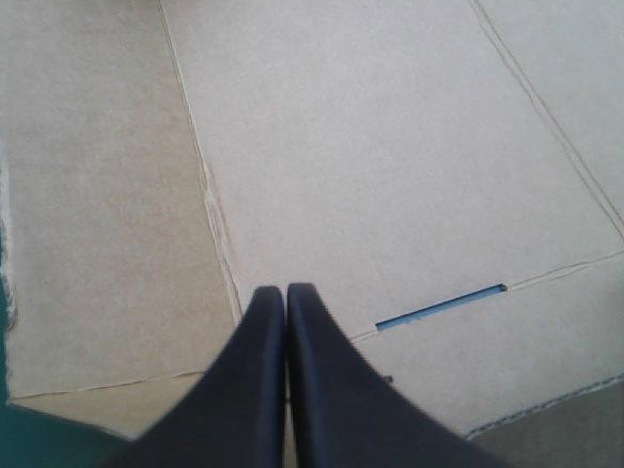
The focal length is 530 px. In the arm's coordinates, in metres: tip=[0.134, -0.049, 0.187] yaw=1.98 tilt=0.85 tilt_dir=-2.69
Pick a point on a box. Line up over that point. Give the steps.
Box: pixel (368, 115)
Where the gripper would land: (299, 392)
Gap right in the image ≈ 0.043 m
Gap up in the image ≈ 0.140 m
Image right, in the arm's axes = (cos(yaw), sin(yaw)) = (cos(1.98), sin(1.98)) = (-0.398, 0.917)
Image up, in the arm's axes = (-sin(yaw), cos(yaw)) = (-0.917, -0.398)
Move = gap right · image right + gap up · image up = 0.043 · (-0.398, 0.917) + 0.140 · (-0.917, -0.398) = (-0.145, -0.016) m
New position = tip + move = (0.134, -0.049) + (-0.145, -0.016) = (-0.011, -0.065) m
Length of the move = √((-0.145)² + (-0.016)²) = 0.146 m
Lined up to begin with (within 0.02 m)? 0.146 ≥ 0.02, so no
